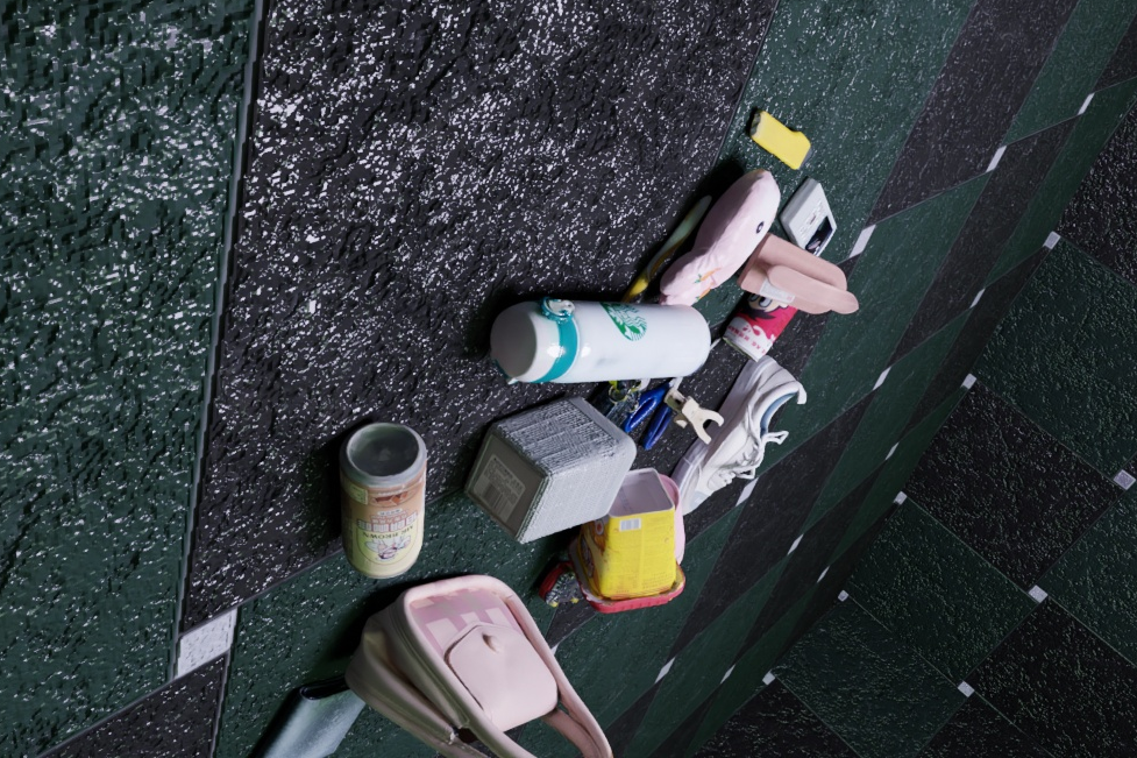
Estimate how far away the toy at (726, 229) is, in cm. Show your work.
Edges: (769, 171), (671, 305)
Physical size across the view ≈ 15.3 cm
Size in pixels = √((769 - 671)² + (305 - 171)²) = 166 px
Focal length ≈ 1070 px
Distance = focal length × physical size / size in pixels = 1070 × 15.3 / 166 = 98.6 cm
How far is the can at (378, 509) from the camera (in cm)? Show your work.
Edges: (383, 422), (383, 579)
Physical size across the view ≈ 11.2 cm
Size in pixels = 579 - 422 = 157 px
Distance = focal length × physical size / size in pixels = 1070 × 11.2 / 157 = 76.3 cm
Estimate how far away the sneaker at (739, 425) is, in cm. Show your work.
Edges: (787, 369), (687, 514)
Physical size across the view ≈ 22.6 cm
Size in pixels = √((787 - 687)² + (514 - 369)²) = 176 px
Distance = focal length × physical size / size in pixels = 1070 × 22.6 / 176 = 137.4 cm
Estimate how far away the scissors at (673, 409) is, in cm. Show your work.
Edges: (651, 388), (709, 443)
Physical size across the view ≈ 8.7 cm
Size in pixels = √((709 - 651)² + (443 - 388)²) = 80 px
Distance = focal length × physical size / size in pixels = 1070 × 8.7 / 80 = 116.4 cm
